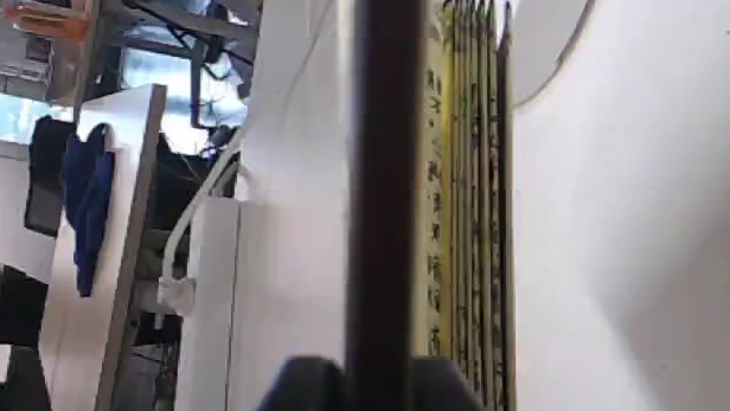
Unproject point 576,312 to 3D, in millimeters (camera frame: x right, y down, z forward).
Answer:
(81, 41, 411)

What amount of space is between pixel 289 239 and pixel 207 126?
292.2 cm

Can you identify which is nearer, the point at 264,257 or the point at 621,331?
the point at 621,331

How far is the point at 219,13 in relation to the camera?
11.525ft

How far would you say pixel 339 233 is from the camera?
0.691m

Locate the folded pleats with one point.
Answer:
[472, 167]

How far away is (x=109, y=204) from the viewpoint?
2011 mm

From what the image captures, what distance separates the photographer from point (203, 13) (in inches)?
138.48

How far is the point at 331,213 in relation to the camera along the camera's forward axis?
2.340ft

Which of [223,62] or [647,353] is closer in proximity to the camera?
[647,353]

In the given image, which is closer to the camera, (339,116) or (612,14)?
(612,14)

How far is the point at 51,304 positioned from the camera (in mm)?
2797

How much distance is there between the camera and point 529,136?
0.467 meters

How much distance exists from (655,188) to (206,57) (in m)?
3.339

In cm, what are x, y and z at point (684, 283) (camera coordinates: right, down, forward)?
(10.4, 2.5, 35.2)

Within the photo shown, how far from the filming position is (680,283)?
353 millimetres

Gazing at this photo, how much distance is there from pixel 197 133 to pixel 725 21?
337.2 cm

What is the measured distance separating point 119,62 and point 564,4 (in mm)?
3325

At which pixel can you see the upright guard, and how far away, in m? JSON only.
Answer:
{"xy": [376, 106], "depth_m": 0.098}
